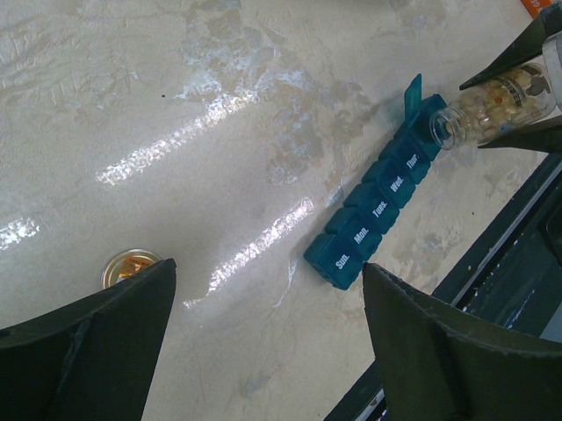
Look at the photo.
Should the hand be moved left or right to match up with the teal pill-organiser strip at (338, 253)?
Right.
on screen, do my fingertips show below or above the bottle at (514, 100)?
Below.
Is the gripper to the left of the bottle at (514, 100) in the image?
Yes.
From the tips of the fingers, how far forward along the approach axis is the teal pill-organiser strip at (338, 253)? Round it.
0.07 m.
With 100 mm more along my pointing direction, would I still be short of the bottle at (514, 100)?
Yes.
